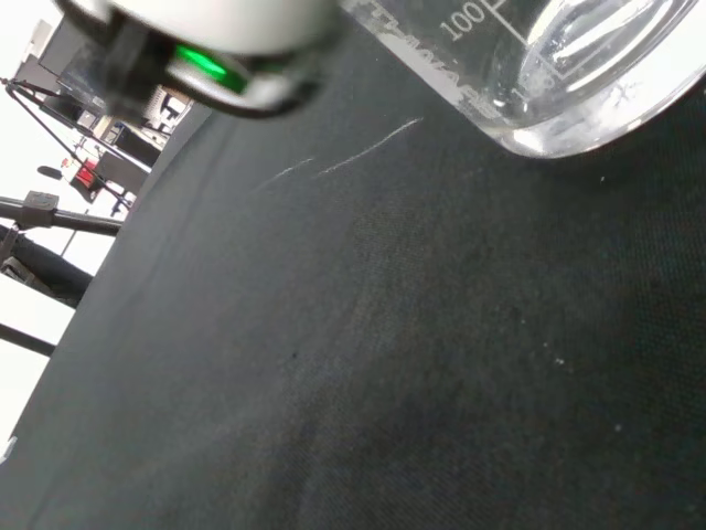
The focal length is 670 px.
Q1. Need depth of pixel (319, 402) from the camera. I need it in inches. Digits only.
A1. 6.6

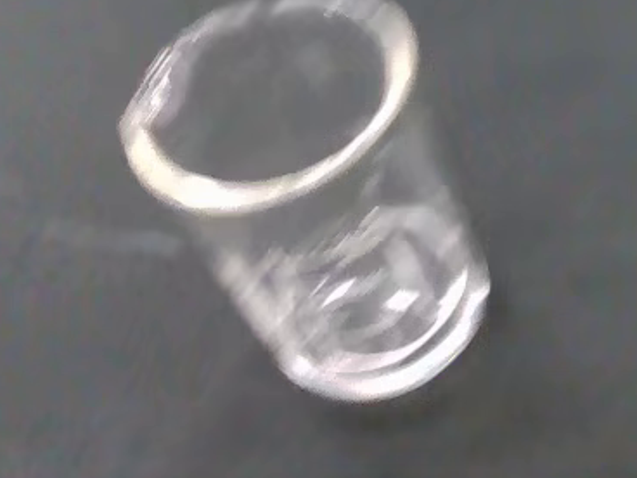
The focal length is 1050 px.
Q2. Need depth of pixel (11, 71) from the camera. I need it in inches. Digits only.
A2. 17.7

